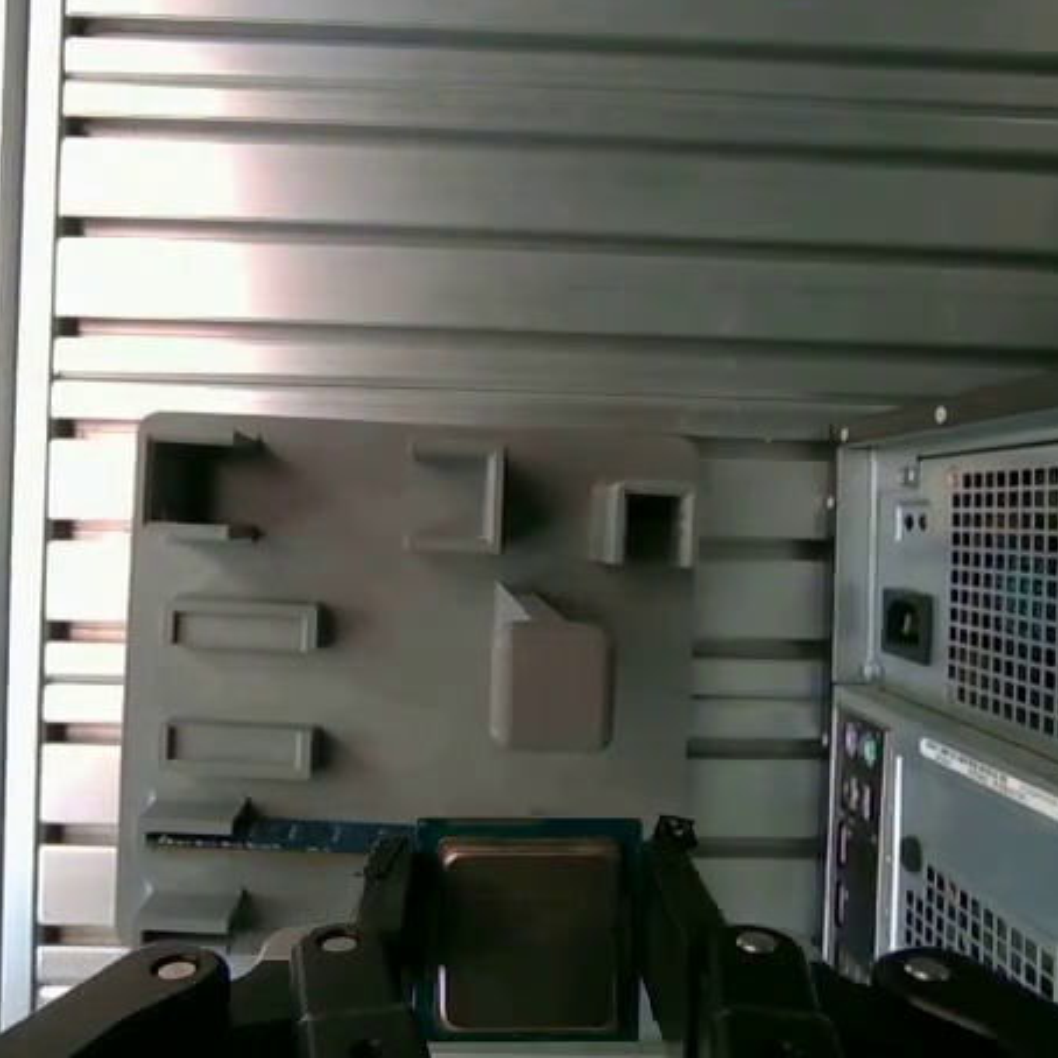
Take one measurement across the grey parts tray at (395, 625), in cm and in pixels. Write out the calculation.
True span ≈ 21.8 cm
Opposite edges: (128, 677), (689, 701)
Span in pixels = sqrt((689 - 128)^2 + (701 - 677)^2) = 562 px
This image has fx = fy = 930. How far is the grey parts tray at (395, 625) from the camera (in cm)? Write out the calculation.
Distance = focal length * true span / span in pixels = 930 * 21.8 / 562 = 36.1 cm
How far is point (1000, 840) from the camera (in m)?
0.25
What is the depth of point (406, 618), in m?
0.36
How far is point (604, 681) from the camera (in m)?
0.22
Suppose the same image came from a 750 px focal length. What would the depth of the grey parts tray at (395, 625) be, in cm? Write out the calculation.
Distance = focal length * true span / span in pixels = 750 * 21.8 / 562 = 29.1 cm
